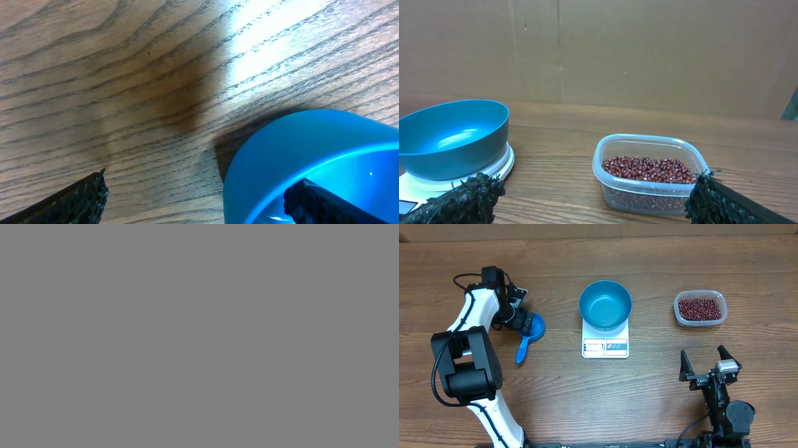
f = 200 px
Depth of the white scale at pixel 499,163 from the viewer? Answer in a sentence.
By my estimate, the white scale at pixel 499,163 is 31.9 cm from the camera.
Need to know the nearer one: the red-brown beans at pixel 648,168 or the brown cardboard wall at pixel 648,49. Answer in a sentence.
Between the brown cardboard wall at pixel 648,49 and the red-brown beans at pixel 648,168, the nearer to the camera turns out to be the red-brown beans.
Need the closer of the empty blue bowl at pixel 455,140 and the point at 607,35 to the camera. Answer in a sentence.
Between the point at 607,35 and the empty blue bowl at pixel 455,140, the nearer to the camera turns out to be the empty blue bowl at pixel 455,140.
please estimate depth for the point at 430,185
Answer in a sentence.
By my estimate, the point at 430,185 is 27.8 cm from the camera.
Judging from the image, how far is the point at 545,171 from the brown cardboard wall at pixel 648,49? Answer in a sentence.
Measured point to point, the point at 545,171 and the brown cardboard wall at pixel 648,49 are 41.2 cm apart.
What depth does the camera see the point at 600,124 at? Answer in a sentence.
The estimated depth of the point at 600,124 from the camera is 52.4 cm.
